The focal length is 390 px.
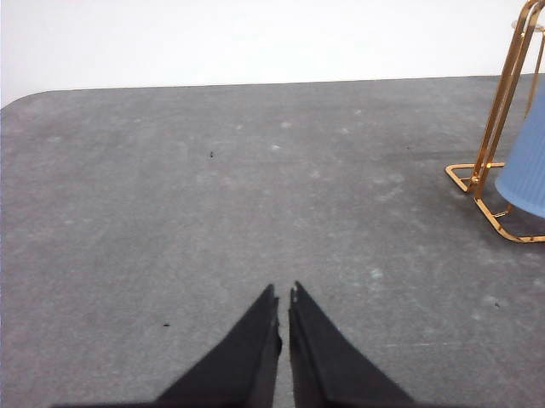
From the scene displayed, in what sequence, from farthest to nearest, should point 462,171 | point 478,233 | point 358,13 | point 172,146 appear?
point 358,13, point 172,146, point 462,171, point 478,233

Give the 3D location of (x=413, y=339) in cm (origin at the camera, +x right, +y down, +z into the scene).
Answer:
(8.0, 8.5, 24.1)

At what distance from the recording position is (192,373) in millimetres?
76

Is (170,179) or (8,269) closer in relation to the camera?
(8,269)

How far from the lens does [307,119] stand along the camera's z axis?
1.817 feet

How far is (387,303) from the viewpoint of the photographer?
26.6cm

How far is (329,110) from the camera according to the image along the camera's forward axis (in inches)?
22.93

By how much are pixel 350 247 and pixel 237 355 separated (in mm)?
241

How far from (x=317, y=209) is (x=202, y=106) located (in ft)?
1.105

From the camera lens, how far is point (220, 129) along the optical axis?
1.740 feet

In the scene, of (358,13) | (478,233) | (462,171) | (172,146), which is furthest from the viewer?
(358,13)

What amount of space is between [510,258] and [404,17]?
50.3 cm

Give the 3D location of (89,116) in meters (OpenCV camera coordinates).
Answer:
(-0.290, -0.130, 0.583)

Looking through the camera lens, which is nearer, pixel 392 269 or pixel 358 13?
pixel 392 269

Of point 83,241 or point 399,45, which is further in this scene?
point 399,45

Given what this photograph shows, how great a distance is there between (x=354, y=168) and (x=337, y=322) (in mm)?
214

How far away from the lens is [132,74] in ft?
2.280

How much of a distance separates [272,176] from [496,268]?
227 mm

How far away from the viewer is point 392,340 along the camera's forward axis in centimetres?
24.1

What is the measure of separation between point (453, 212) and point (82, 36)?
2.136 ft

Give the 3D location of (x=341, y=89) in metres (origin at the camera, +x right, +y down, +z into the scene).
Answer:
(0.101, -0.197, 0.669)

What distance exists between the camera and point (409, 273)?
0.289m

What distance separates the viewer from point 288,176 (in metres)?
0.418
